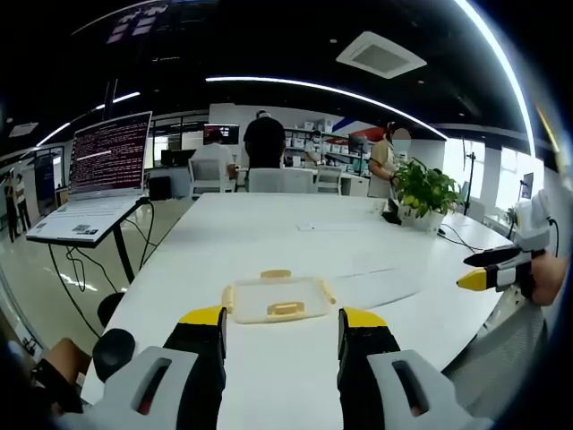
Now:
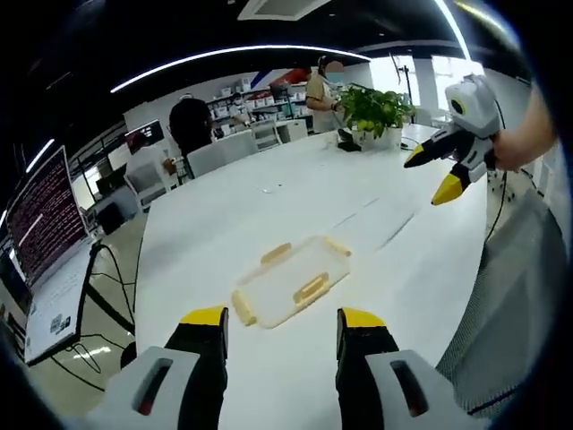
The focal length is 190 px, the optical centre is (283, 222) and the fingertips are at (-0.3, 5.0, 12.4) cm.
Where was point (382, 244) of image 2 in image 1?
[372, 306]
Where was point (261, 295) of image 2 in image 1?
[246, 298]
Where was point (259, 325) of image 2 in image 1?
[231, 317]
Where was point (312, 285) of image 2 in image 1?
[286, 306]
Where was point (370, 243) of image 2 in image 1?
[359, 301]
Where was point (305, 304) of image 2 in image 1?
[276, 319]
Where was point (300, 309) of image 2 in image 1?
[271, 321]
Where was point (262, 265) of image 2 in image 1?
[260, 278]
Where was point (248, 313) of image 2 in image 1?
[229, 303]
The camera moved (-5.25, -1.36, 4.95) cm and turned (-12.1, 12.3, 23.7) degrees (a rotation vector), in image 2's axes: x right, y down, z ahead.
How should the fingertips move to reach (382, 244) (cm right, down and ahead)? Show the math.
Same point in image 1: (372, 306)
Lens distortion: too large to triangulate
Depth ≈ 30.9 cm
Right of the camera ≈ 18.1 cm
Down from the camera ≈ 4.0 cm
From the fingertips = (right, down, depth) − fingertips = (18.1, 4.0, 30.9) − (-0.3, 5.0, 12.4) = (18.4, -1.0, 18.5) cm
Between the fingers? no
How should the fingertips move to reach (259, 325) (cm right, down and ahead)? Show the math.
Same point in image 1: (231, 317)
Lens distortion: too large to triangulate
Depth ≈ 23.6 cm
Right of the camera ≈ -3.3 cm
Down from the camera ≈ 14.5 cm
From the fingertips = (right, down, depth) − fingertips = (-3.3, 14.5, 23.6) − (-0.3, 5.0, 12.4) = (-3.0, 9.5, 11.2) cm
Between the fingers? no
